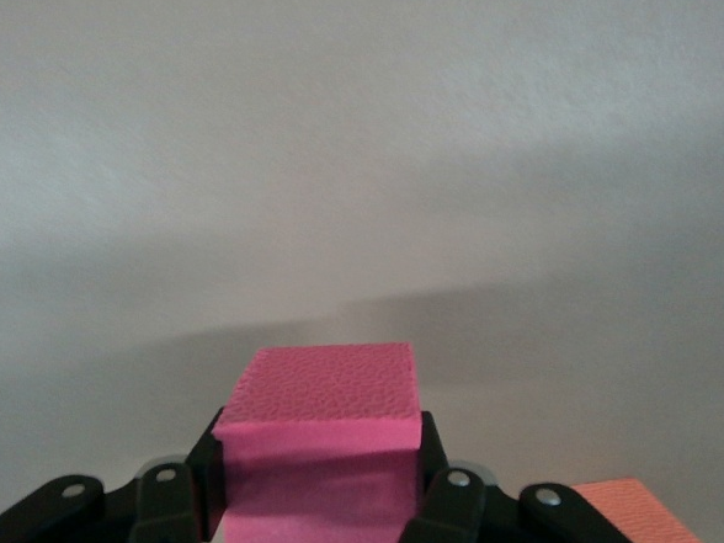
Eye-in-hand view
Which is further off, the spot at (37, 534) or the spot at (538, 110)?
The spot at (538, 110)
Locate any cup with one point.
No cup in view
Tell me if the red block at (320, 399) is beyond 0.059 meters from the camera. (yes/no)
Yes
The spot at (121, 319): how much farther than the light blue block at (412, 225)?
Not in this picture
